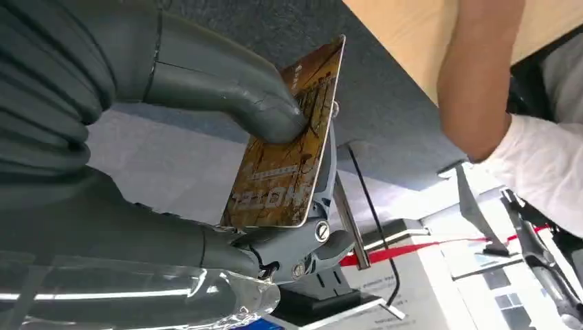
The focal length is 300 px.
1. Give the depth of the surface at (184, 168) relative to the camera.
approximately 1.94 metres
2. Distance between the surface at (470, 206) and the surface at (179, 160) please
approximately 2.65 metres
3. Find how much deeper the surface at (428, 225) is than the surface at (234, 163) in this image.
approximately 2.74 metres
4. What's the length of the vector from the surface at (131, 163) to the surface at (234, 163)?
approximately 0.63 metres
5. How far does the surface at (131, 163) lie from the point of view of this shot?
approximately 1.74 metres
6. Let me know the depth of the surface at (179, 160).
approximately 1.84 metres
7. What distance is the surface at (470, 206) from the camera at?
approximately 2.84 metres
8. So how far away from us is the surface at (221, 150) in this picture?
approximately 1.88 metres
